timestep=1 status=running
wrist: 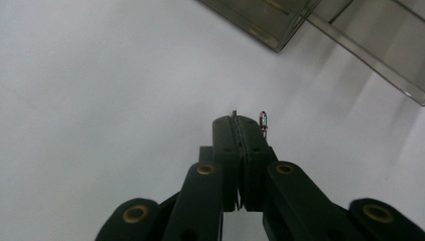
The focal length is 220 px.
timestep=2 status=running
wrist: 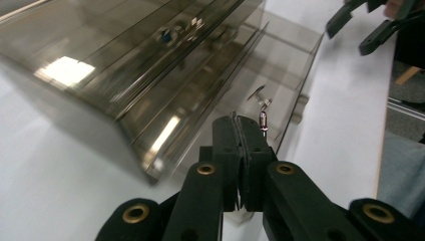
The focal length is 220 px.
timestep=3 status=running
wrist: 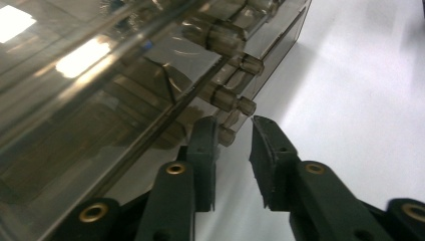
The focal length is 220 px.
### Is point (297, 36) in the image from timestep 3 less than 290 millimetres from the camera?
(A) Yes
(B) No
A

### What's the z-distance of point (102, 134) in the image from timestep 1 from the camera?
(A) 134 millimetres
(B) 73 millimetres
A

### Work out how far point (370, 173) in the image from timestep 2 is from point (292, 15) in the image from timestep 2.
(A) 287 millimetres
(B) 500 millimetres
A

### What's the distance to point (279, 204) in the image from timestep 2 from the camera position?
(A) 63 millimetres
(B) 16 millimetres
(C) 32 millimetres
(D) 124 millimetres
A

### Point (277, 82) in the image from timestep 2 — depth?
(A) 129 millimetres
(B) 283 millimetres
B

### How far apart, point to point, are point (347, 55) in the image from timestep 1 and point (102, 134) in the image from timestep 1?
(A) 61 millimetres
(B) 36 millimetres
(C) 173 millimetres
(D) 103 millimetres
C

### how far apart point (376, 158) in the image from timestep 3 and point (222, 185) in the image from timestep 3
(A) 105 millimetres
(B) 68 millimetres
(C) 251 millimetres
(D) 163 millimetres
A

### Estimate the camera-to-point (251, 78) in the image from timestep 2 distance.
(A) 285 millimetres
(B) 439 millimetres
A

